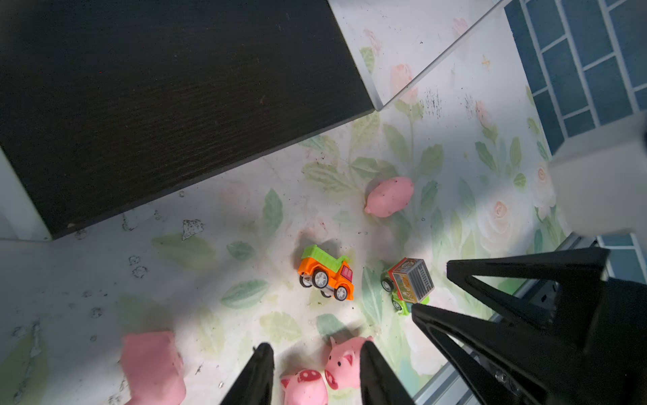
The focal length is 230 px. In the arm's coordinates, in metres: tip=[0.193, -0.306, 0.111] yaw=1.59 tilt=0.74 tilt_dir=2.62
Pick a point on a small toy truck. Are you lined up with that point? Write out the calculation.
Small toy truck: at (324, 272)
Where the gripper would land if it went straight down: (264, 301)
Offset right in the picture ≈ 0.038 m
Offset up in the picture ≈ 0.022 m
Picture right, in the arm's axes = (cos(yaw), sin(yaw)) = (cos(1.59), sin(1.59)) = (-0.019, 1.000)
Picture up, in the arm's axes = (-sin(yaw), cos(yaw)) = (-1.000, -0.019)
Move = offset right × picture right + offset up × picture up = 0.038 × (-0.019, 1.000) + 0.022 × (-1.000, -0.019) = (-0.023, 0.038) m
New position = tip + move = (0.193, -0.306) + (-0.023, 0.038) = (0.170, -0.268) m
Length of the move = √((-0.023)² + 0.038²) = 0.044 m
Lined up (within 0.02 m)? 0.044 ≥ 0.02, so no
